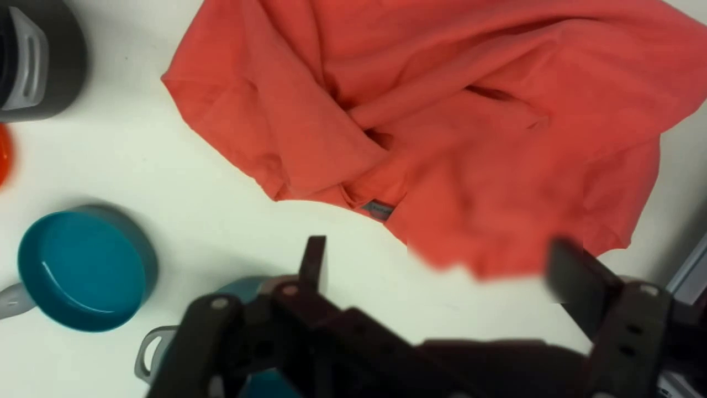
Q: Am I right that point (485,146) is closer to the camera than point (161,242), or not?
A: Yes.
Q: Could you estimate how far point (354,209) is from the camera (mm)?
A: Maybe 354 mm.
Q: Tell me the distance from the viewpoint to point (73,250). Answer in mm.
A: It's 365 mm away.
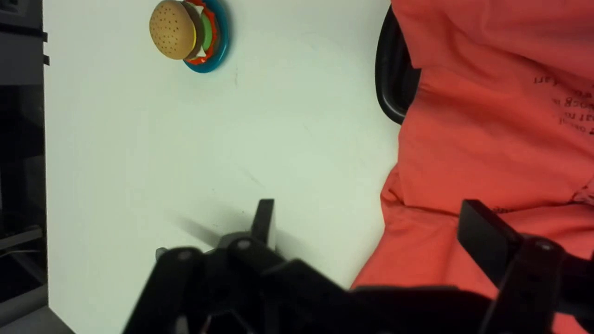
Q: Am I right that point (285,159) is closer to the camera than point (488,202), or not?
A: No.
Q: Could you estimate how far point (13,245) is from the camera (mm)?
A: Maybe 2497 mm.
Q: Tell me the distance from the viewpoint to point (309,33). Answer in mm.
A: It's 376 mm away.
